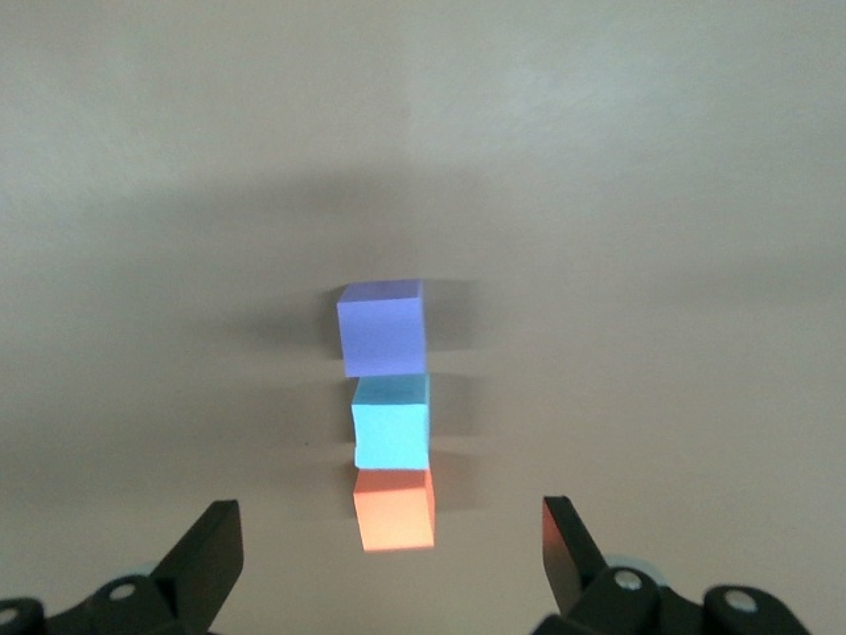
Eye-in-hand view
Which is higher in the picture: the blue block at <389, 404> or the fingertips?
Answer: The blue block at <389, 404>
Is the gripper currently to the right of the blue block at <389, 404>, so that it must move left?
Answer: Yes
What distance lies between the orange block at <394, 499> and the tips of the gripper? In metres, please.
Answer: 0.283 m
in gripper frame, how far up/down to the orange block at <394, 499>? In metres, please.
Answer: Down: 0.122 m
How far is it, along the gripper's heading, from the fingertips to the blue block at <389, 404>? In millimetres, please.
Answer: 223 mm
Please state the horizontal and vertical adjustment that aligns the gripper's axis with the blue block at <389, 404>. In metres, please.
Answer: Left: 0.015 m / down: 0.030 m
